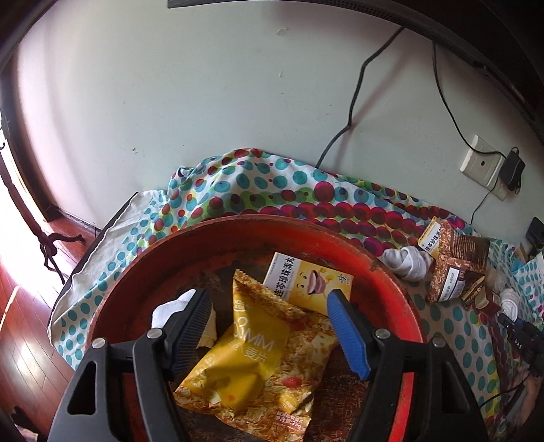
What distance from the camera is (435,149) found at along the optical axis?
258 millimetres

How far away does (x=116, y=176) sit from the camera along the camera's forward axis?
0.537 metres

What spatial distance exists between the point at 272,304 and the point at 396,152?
32.4 cm

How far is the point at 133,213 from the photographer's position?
0.482 m

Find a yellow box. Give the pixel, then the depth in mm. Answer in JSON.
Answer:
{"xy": [307, 284], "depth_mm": 194}

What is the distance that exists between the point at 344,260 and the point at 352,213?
115mm

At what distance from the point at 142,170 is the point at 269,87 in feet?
1.354

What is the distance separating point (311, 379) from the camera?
0.126 meters

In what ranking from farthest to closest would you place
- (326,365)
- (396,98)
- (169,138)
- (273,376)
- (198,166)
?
(169,138) > (198,166) > (396,98) > (326,365) > (273,376)

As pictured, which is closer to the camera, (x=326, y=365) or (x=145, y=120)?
(x=326, y=365)

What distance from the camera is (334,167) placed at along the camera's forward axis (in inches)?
14.02

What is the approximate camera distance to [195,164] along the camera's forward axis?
0.435 metres

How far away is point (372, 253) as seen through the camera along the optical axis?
264 mm

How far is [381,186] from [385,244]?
126 millimetres

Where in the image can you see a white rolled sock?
[167,311]

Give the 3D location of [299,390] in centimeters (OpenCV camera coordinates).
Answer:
(2.4, 12.0, 12.6)

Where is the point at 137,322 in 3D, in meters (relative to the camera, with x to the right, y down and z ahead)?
(-0.141, 0.095, 0.178)

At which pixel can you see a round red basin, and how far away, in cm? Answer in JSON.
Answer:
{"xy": [390, 282], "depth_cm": 19.2}

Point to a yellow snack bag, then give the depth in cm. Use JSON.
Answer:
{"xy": [258, 354], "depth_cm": 13.2}

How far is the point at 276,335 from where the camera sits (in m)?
0.148

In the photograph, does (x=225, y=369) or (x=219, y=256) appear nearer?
(x=225, y=369)
